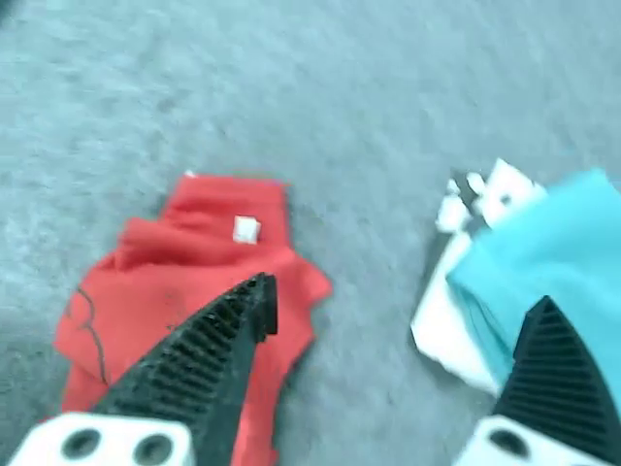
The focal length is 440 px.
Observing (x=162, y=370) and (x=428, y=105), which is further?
(x=428, y=105)

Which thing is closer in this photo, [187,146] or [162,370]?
[162,370]

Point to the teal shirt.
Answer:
[542,263]

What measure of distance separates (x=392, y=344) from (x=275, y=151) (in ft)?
0.513

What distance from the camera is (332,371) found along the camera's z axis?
0.301 metres

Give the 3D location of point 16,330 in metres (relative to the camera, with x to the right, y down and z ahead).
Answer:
(-0.194, 0.069, 0.297)

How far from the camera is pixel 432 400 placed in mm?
303

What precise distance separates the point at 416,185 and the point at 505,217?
0.061m

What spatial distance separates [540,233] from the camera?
10.93 inches

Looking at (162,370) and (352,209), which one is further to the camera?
(352,209)

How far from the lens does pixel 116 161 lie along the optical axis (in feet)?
1.005

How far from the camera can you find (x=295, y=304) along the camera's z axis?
29.2cm

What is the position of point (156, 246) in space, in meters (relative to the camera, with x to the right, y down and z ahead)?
(-0.089, 0.011, 0.264)

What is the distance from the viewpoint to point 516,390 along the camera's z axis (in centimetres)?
8.9

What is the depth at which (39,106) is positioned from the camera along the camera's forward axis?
0.308 m

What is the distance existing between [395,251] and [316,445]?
141 millimetres

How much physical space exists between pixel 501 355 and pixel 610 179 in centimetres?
16.1

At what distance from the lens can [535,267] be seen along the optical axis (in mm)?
274

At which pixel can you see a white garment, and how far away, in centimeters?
[451,311], 27.8 centimeters
